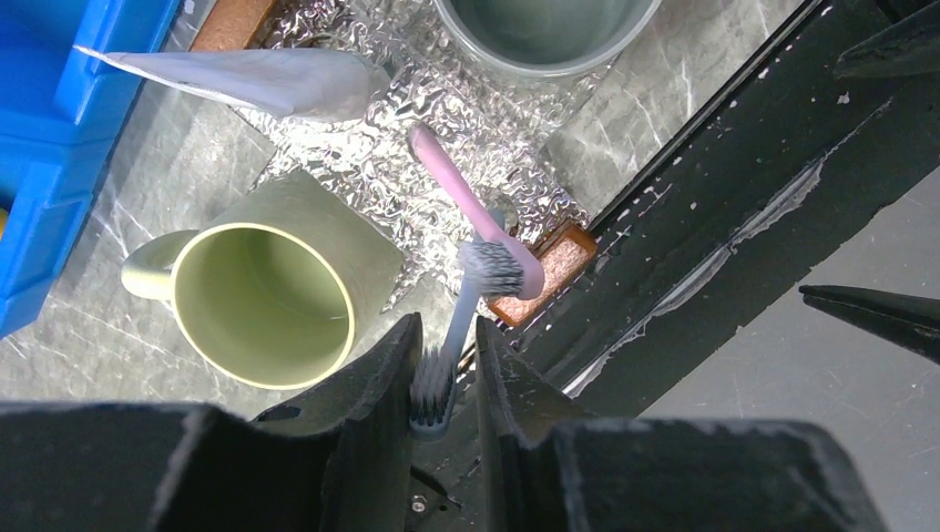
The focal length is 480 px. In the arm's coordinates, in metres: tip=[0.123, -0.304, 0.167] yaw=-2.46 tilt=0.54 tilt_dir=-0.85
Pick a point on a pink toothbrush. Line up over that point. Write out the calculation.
Pink toothbrush: pixel (507, 270)
Where the gripper would land: (449, 325)
Gap right in the picture ≈ 0.016 m
Gap up in the picture ≈ 0.028 m
Picture right, in the arm's axes = (cos(yaw), sin(yaw)) = (cos(-2.46), sin(-2.46)) = (-0.777, -0.630)
Picture up, in the arm's axes = (-sin(yaw), cos(yaw)) = (0.630, -0.777)
Move = gap right × picture right + gap up × picture up = 0.016 × (-0.777, -0.630) + 0.028 × (0.630, -0.777) = (0.005, -0.032) m
Target = tip + move = (0.123, -0.304) + (0.005, -0.032) = (0.128, -0.336) m
Length of the move = √(0.005² + (-0.032)²) = 0.032 m
Lined up before the move (within 0.02 m)? 0.032 ≥ 0.02, so no
